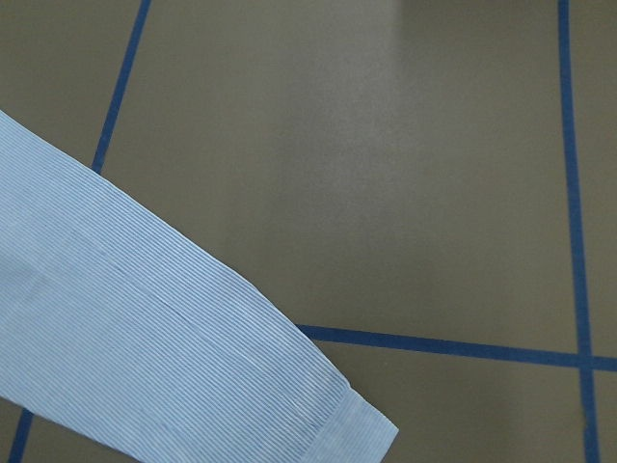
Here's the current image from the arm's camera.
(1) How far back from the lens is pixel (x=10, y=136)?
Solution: 396mm.
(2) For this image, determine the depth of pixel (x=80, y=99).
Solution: 407mm.
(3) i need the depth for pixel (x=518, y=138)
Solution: 379mm.
